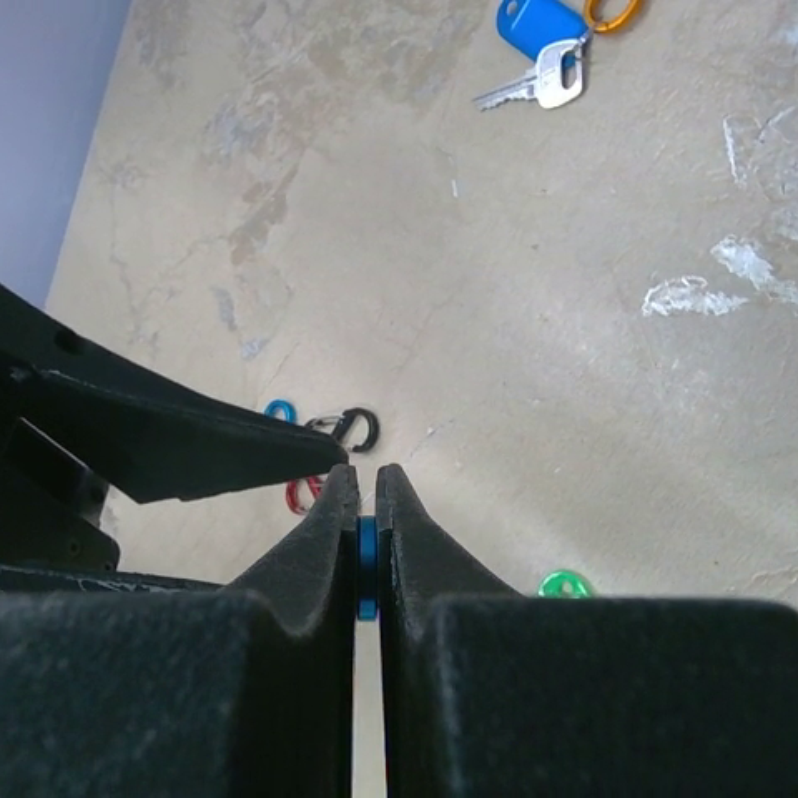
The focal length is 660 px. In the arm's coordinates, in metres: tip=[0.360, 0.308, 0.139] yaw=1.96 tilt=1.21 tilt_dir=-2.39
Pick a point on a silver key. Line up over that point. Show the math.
Silver key: at (541, 83)
Spot straight below the gripper: (604, 490)
Gap right in the picture ≈ -0.010 m
Gap up in the picture ≈ 0.164 m
Picture right, in the arm's axes = (cos(yaw), sin(yaw)) = (cos(1.96), sin(1.96)) = (-0.379, 0.925)
Picture up, in the arm's axes = (-sin(yaw), cos(yaw)) = (-0.925, -0.379)
Move = gap right × picture right + gap up × picture up = -0.010 × (-0.379, 0.925) + 0.164 × (-0.925, -0.379) = (-0.148, -0.071) m
Goal = tip + move = (0.360, 0.308) + (-0.148, -0.071) = (0.212, 0.237) m
Distance to move = √((-0.148)² + (-0.071)²) = 0.164 m
Lined up to begin with (within 0.02 m)? 0.164 ≥ 0.02, so no
